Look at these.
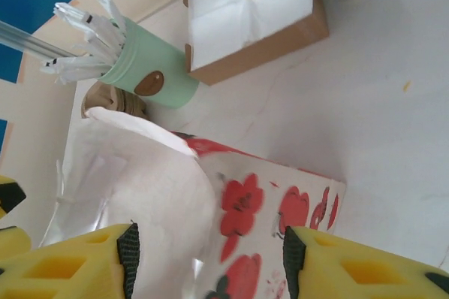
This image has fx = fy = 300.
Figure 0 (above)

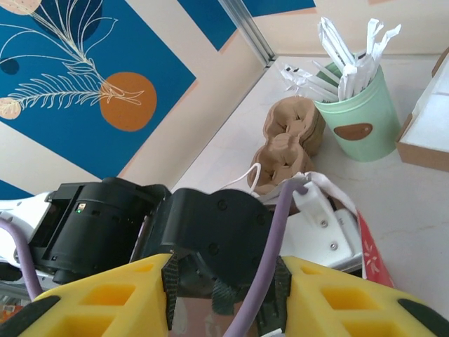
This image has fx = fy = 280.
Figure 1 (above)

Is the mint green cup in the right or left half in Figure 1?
right
